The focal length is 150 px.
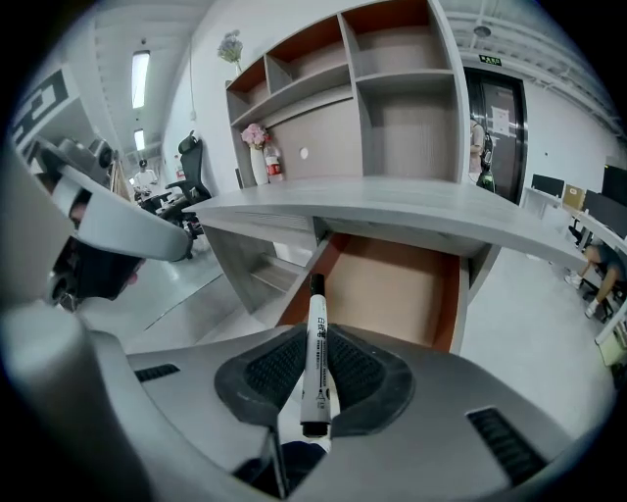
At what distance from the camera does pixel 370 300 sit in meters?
0.19

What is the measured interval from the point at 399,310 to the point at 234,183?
1.30m

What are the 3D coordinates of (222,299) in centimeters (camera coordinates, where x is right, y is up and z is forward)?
(-61.0, -30.6, 85.2)

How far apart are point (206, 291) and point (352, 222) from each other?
37.12 inches

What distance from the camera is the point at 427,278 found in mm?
181

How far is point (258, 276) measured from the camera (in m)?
0.78

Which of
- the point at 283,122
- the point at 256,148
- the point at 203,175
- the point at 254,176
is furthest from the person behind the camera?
the point at 203,175

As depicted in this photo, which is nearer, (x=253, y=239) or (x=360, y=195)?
(x=360, y=195)

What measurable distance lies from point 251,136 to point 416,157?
69.7cm

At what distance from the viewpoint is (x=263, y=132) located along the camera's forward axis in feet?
1.85

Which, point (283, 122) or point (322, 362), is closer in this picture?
point (322, 362)

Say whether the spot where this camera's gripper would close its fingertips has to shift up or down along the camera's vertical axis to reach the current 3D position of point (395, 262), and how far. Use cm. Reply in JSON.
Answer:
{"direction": "up", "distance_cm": 3.8}

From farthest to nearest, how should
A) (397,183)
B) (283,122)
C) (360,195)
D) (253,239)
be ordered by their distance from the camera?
(253,239) > (283,122) > (397,183) > (360,195)

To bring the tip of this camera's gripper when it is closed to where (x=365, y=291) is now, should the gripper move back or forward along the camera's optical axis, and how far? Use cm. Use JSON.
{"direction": "forward", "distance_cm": 9.7}

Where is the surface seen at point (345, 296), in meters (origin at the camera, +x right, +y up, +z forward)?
(0.043, -0.064, 0.207)

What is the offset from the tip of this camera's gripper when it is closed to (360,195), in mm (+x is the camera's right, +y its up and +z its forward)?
(54, 114, 43)

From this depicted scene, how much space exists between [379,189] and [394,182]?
0.09 meters

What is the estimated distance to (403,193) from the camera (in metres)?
0.14

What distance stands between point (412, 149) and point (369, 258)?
1.331ft

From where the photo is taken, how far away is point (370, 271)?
0.726 feet

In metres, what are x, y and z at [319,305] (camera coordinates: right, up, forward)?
(0.004, -0.048, 0.131)

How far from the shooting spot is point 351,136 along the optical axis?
0.44 meters

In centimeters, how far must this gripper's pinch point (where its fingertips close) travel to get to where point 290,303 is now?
7.1

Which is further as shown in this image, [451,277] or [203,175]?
[203,175]

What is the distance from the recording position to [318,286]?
0.483ft

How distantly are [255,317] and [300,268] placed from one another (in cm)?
49.9

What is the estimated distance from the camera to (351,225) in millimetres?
190
